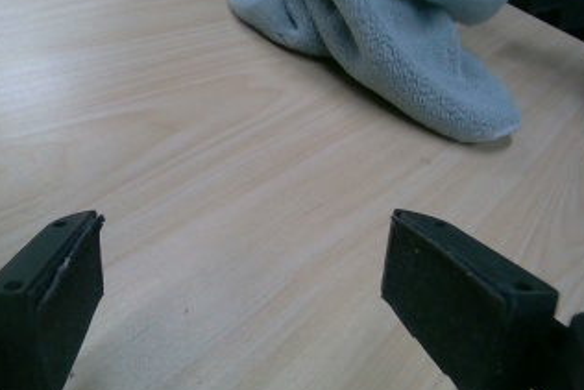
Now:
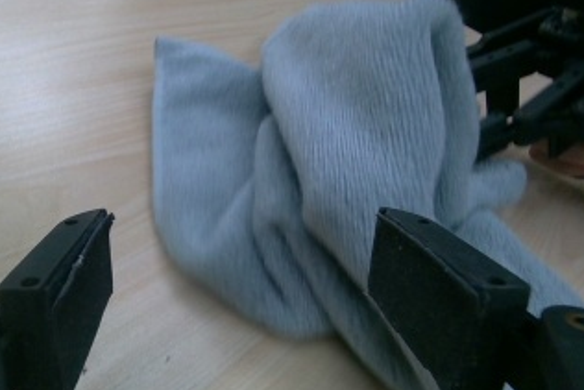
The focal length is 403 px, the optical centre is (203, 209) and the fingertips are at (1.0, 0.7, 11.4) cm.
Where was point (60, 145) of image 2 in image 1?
[65, 102]
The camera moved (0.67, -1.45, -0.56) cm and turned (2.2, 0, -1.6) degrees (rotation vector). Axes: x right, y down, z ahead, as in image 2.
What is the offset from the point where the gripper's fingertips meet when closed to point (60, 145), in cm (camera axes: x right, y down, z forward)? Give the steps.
Match in image 1: (65, 102)
Lens distortion: small
With the camera's turn undone = (65, 102) rotated by (-2.2, 0, 1.6) degrees = (69, 115)
Disparity in y = 115 − 145 = -30 px
Pixels from centre = 115 − 209 = -94 px
Depth = (focal length × move down − pixels from centre × move ahead) ÷ disparity = (403 × (-1.45) − (-94) × (-0.56)) ÷ (-30) = (-584.35 − 52.64) ÷ (-30) = -636.99 ÷ (-30) = 21.2 cm
Right of the camera = (x − centre x) × depth ÷ focal length = (60 − 203) × 21.2 ÷ 403 = -7.5 cm
Down from the camera = (y − centre y) × depth ÷ focal length = (145 − 209) × 21.2 ÷ 403 = -3.4 cm
From the fingertips = (right, down, depth) − fingertips = (-7.5, -3.4, 21.2) − (1.0, 0.7, 11.4) = (-8.5, -4.1, 9.8) cm
Between the fingers? no
